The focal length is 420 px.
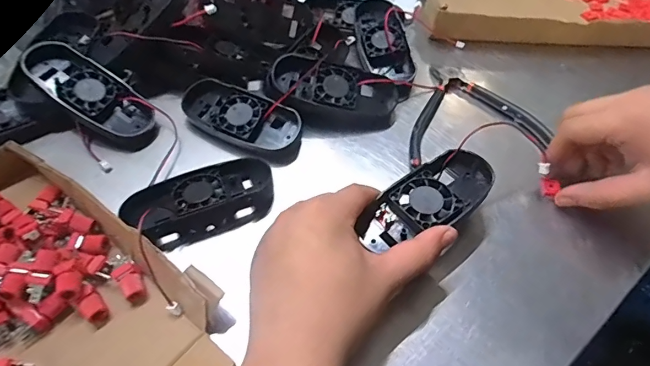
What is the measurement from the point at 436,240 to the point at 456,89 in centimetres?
20.6

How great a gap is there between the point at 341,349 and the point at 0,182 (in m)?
0.295

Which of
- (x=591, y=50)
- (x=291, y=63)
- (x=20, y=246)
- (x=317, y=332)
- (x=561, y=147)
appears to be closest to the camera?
(x=317, y=332)

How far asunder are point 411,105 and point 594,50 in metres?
0.219

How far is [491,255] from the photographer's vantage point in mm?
309

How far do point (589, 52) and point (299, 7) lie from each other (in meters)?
0.313

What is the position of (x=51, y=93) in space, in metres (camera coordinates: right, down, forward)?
(-0.234, -0.077, 0.356)

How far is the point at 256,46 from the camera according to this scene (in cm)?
43.0

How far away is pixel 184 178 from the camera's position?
1.100ft

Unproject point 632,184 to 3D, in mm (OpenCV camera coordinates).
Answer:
(213, 1, 288)

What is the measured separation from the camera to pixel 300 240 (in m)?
0.235

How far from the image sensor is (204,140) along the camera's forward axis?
38.6 cm

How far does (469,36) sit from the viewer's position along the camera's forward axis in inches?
17.84

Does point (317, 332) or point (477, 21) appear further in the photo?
point (477, 21)

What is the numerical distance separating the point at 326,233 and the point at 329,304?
0.039 metres

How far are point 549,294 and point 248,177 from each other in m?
0.243

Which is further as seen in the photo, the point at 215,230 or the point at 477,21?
the point at 477,21

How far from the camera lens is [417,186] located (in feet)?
1.004

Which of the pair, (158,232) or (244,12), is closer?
(158,232)

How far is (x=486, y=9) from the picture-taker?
550 millimetres

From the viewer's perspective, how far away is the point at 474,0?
552mm

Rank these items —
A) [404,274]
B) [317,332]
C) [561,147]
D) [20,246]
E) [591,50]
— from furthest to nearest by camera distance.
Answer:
[591,50]
[561,147]
[20,246]
[404,274]
[317,332]

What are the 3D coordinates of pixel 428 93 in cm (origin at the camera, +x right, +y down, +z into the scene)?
(10.3, -8.8, 41.1)
